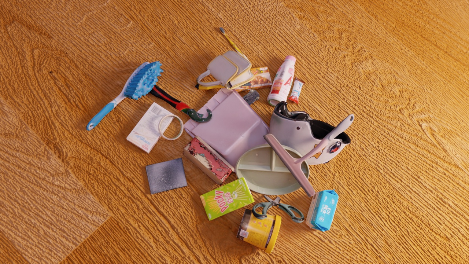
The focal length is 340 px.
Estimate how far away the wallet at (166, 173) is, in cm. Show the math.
Opposite edges: (148, 180), (184, 172)
Actual size parallel to the image plane ≈ 12.2 cm
Apparent size = √((184 − 148)² + (180 − 172)²) = 37 px
Distance from the camera = focal length × actual size ÷ apparent size = 340 × 12.2 ÷ 37 = 112.1 cm
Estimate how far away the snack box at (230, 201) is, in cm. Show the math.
Opposite edges: (204, 208), (249, 189)
Actual size parallel to the image plane ≈ 15.5 cm
Apparent size = √((249 − 204)² + (208 − 189)²) = 49 px
Distance from the camera = focal length × actual size ÷ apparent size = 340 × 15.5 ÷ 49 = 107.6 cm
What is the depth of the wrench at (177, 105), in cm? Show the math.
Opposite edges: (150, 91), (210, 119)
Actual size parallel to the image plane ≈ 22.7 cm
Apparent size = √((210 − 150)² + (119 − 91)²) = 66 px
Distance from the camera = focal length × actual size ÷ apparent size = 340 × 22.7 ÷ 66 = 116.9 cm
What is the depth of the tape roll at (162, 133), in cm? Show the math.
Opposite edges: (171, 113), (171, 140)
Actual size parallel to the image plane ≈ 8.9 cm
Apparent size = 140 − 113 = 27 px
Distance from the camera = focal length × actual size ÷ apparent size = 340 × 8.9 ÷ 27 = 112.1 cm
